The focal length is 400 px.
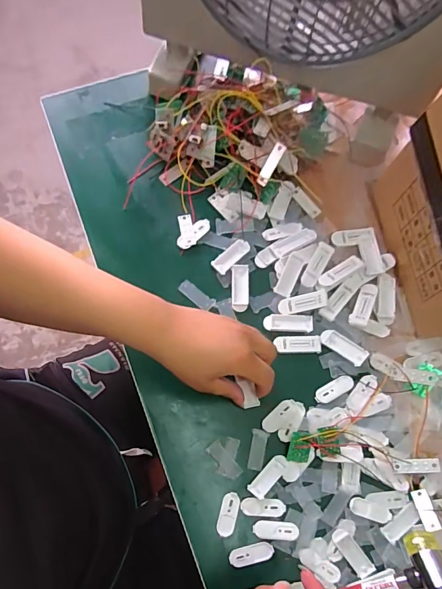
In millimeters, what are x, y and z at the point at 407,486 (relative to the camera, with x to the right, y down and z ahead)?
(213, 229, 439)

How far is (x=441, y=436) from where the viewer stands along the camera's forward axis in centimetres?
46.9

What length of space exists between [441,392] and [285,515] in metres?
0.23

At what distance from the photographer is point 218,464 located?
428mm

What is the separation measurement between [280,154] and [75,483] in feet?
1.52

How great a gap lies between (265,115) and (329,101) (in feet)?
0.44

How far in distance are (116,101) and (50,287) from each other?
343 millimetres

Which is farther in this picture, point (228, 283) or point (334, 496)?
point (228, 283)

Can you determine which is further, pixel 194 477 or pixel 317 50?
pixel 317 50

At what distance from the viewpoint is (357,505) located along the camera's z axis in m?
0.42

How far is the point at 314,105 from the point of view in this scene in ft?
2.14

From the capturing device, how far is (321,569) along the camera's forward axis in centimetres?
38.6

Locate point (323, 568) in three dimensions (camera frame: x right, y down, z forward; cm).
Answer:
(11.7, 30.8, 38.7)

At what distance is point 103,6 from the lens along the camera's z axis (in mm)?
1810

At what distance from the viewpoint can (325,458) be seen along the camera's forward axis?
1.453 feet

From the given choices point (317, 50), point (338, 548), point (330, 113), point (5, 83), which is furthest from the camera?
point (5, 83)

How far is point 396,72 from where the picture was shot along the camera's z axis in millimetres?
583

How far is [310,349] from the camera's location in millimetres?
509

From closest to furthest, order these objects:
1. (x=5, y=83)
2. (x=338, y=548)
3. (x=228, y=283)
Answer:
(x=338, y=548) → (x=228, y=283) → (x=5, y=83)

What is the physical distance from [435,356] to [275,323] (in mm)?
193

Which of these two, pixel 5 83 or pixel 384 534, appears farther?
pixel 5 83

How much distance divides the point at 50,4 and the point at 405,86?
67.75 inches

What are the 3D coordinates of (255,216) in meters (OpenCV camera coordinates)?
(0.037, -0.077, 0.584)
